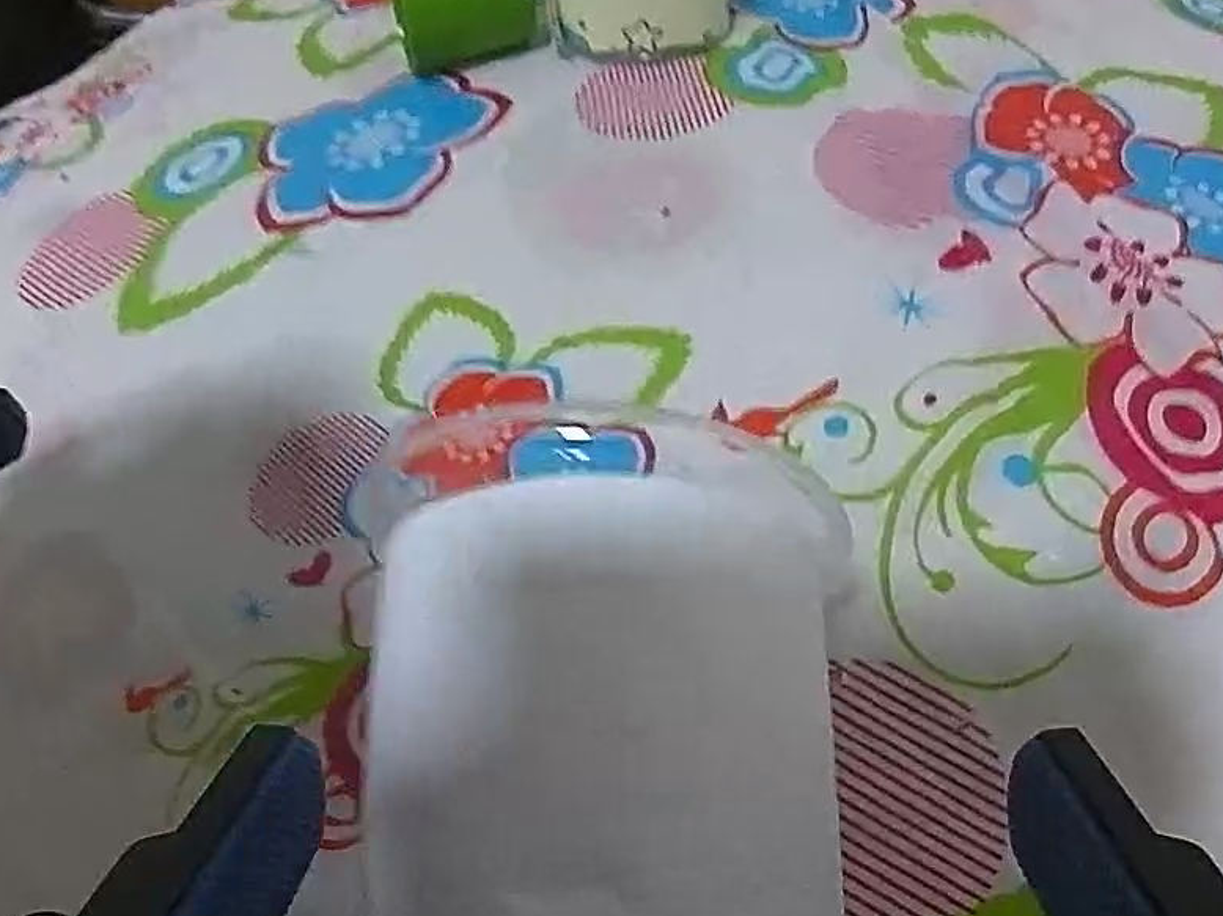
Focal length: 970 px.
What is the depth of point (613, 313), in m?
0.239
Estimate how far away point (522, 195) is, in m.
0.273
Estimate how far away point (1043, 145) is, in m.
0.277
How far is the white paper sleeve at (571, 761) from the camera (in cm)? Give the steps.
Real size ≈ 5.9 cm
Edge pixels: (368, 770), (831, 751)
Apparent size = sqrt((831 - 368)^2 + (770 - 751)^2) = 463 px
Distance = focal length * real size / apparent size = 970 * 5.9 / 463 = 12.4 cm
